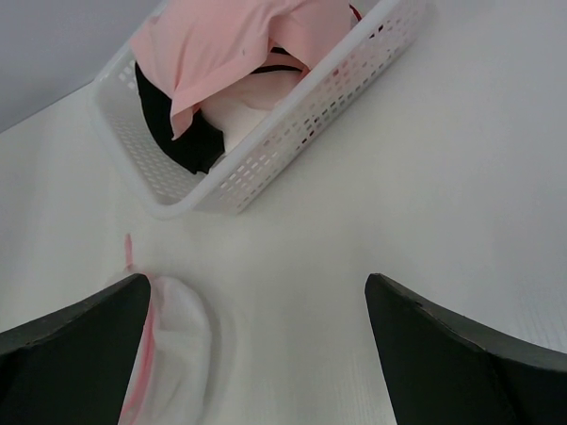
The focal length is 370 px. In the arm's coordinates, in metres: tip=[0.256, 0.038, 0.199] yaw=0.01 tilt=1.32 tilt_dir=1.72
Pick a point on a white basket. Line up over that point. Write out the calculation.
White basket: at (168, 190)
Going straight down, the gripper lands at: (366, 336)
Error right in the image ≈ -0.155 m
Error up in the image ≈ 0.135 m
Image right, in the arm's axes = (cos(yaw), sin(yaw)) = (cos(0.01), sin(0.01)) = (1.000, 0.010)
Image up, in the arm's axes = (-sin(yaw), cos(yaw)) = (-0.010, 1.000)
Move = error right * image right + error up * image up = -0.155 * (1.000, 0.010) + 0.135 * (-0.010, 1.000) = (-0.156, 0.133) m
Goal = tip + move = (0.256, 0.038) + (-0.156, 0.133) = (0.100, 0.171) m
Distance to move = sqrt((-0.156)^2 + 0.133^2) = 0.205 m
Lined up already (within 0.02 m)? 0.205 >= 0.02, so no
